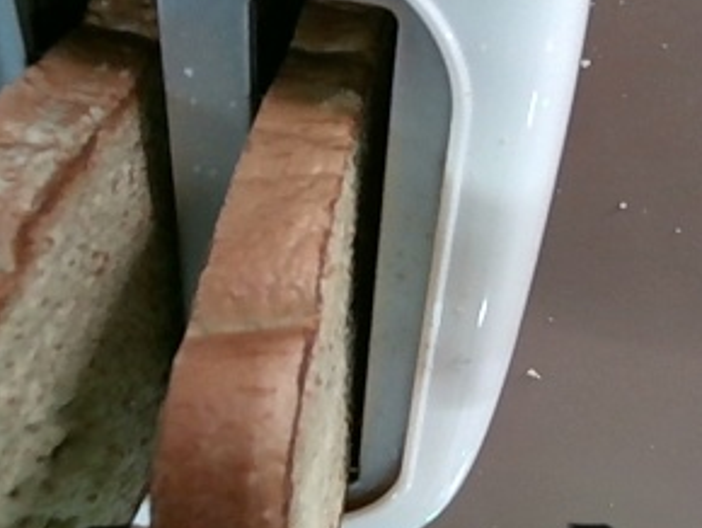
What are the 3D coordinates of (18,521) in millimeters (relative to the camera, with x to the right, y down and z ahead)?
(-56, 43, 164)

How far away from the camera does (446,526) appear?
0.513 m

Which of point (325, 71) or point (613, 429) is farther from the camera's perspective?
point (613, 429)

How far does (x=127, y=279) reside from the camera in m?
0.188

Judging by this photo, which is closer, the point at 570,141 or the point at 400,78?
the point at 400,78

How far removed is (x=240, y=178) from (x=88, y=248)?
32mm

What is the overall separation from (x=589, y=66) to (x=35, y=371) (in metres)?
0.232

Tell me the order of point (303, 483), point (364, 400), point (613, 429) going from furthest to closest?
1. point (613, 429)
2. point (364, 400)
3. point (303, 483)

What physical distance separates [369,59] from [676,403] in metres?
0.311

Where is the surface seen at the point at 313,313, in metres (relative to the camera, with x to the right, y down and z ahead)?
(-0.005, 0.007, 0.142)

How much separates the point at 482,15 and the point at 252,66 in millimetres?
43

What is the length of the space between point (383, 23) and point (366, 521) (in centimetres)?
12.7

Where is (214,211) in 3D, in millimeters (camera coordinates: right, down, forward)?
(-27, -11, 188)

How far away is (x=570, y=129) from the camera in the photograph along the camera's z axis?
13.47 inches

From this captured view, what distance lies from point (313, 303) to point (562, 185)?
9.30 inches

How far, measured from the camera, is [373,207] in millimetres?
185

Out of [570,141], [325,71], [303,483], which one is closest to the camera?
[303,483]

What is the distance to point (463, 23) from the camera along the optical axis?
0.147 meters

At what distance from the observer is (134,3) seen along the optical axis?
0.616 feet

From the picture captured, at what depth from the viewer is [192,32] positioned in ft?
0.533

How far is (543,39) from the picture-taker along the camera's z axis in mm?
150

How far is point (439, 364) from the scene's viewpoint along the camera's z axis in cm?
19.9
